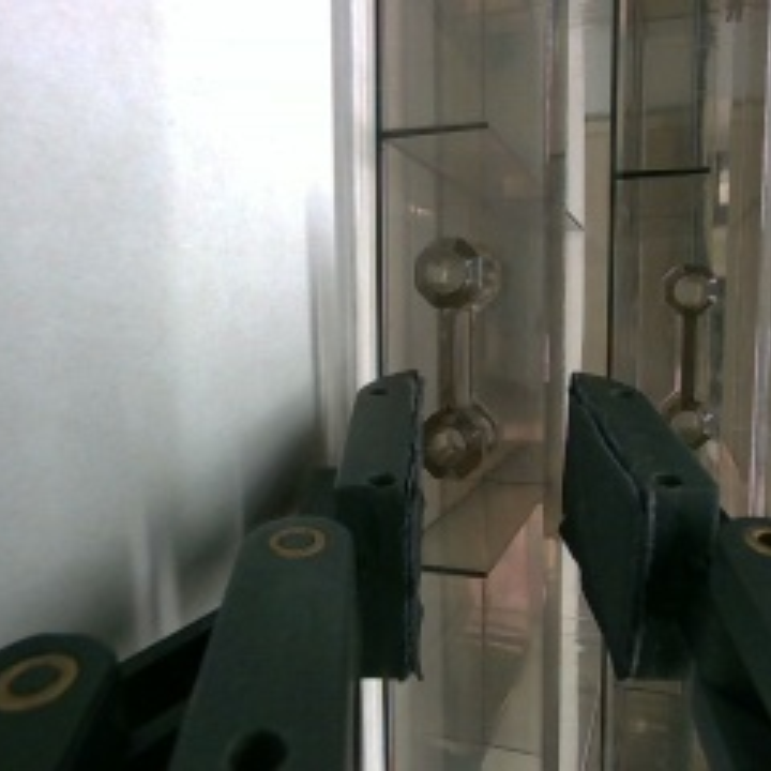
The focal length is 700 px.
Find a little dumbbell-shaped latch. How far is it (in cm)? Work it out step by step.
Position in the image: (457, 271)
Opposite edges: (457, 239), (457, 477)
Apparent size = 477 - 239 = 238 px
Physical size ≈ 3.1 cm
Depth = focal length · physical size / apparent size = 700 · 3.1 / 238 = 9.1 cm
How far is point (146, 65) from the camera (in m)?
0.069
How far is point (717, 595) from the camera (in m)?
0.062
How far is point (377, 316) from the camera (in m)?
0.105
